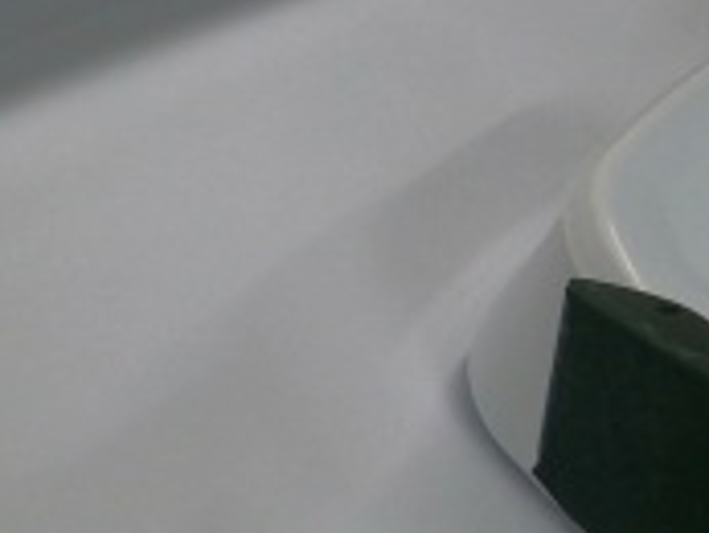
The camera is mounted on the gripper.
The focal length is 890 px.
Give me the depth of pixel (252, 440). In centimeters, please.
18.1 centimeters.

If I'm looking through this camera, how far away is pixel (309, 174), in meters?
0.235 meters.

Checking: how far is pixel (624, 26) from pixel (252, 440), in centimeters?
21.6 centimeters.

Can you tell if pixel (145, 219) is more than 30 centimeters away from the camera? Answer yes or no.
No.

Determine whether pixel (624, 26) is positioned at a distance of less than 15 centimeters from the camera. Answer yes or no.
No.

